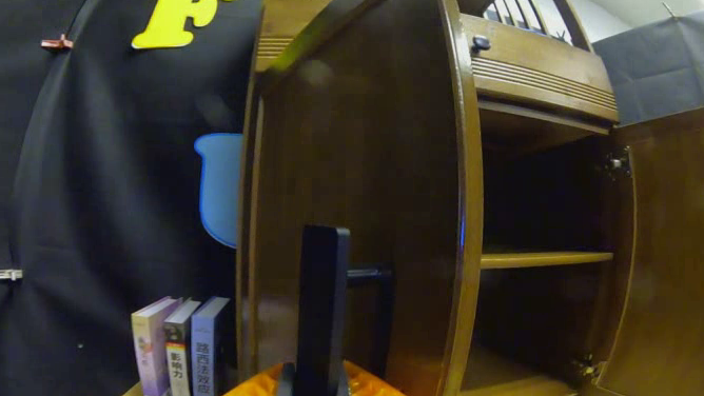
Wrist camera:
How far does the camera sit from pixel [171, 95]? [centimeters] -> About 78.1 centimeters
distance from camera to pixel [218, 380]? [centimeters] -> About 49.0 centimeters
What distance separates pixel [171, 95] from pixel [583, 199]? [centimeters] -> About 101.0 centimeters
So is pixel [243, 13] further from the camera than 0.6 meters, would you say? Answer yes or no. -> Yes
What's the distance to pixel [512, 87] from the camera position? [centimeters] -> About 41.9 centimeters
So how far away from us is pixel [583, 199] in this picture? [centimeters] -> About 53.7 centimeters
